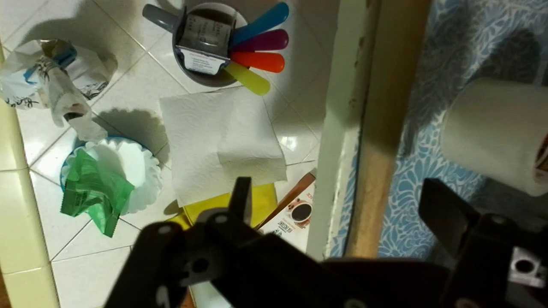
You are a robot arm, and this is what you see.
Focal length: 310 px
Input: Under 70 mm from the camera, the shelf @ [340, 128]?
Output: no
Input: Camera-to-spot at pixel [72, 251] range?
Output: 478 mm
Input: Not the pixel distance, the real one: how far is the spot at pixel [38, 180] from the shelf @ [340, 128]?
Output: 443 mm
Input: What's the distance from my viewpoint to the spot at pixel [511, 201]?
Output: 244 mm
